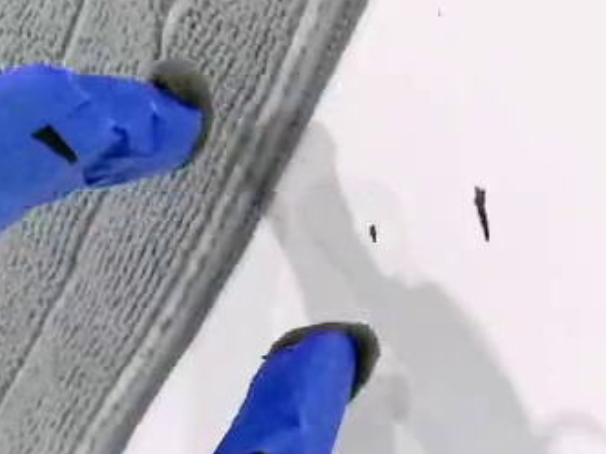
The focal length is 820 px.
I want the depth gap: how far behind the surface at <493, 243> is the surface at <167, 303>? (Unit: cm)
~4.7 centimetres.
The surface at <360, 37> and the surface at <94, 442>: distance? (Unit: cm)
~12.2 centimetres.
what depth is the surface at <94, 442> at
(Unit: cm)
~21.2 centimetres.
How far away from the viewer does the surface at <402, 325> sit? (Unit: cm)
~15.6 centimetres.
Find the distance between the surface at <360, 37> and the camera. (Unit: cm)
~15.7 centimetres.
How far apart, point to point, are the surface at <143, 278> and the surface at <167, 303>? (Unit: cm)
~0.9 centimetres.
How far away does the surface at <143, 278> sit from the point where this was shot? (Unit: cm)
~19.3 centimetres.
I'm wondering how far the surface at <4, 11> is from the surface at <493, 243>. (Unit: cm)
~13.7 centimetres.
